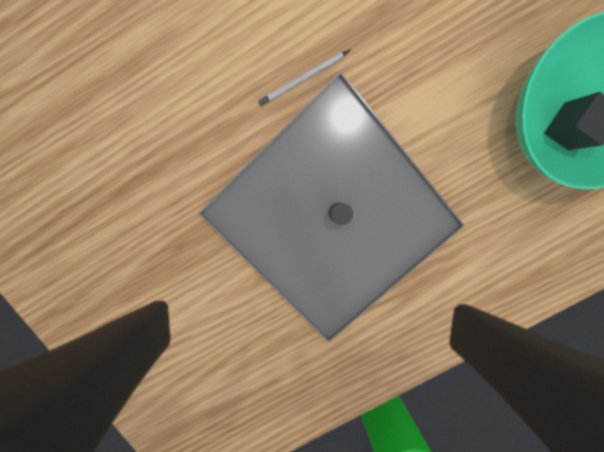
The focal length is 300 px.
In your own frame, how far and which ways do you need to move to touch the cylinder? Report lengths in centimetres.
6.1 cm right, then 1.5 cm up, then 28.0 cm forward
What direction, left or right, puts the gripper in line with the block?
right
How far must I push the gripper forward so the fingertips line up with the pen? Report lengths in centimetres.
30.3 cm
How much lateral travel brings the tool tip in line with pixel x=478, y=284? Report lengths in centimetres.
27.3 cm right
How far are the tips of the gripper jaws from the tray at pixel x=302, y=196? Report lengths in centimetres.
30.8 cm
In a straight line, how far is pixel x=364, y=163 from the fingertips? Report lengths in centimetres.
33.2 cm
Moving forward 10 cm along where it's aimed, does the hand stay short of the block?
yes
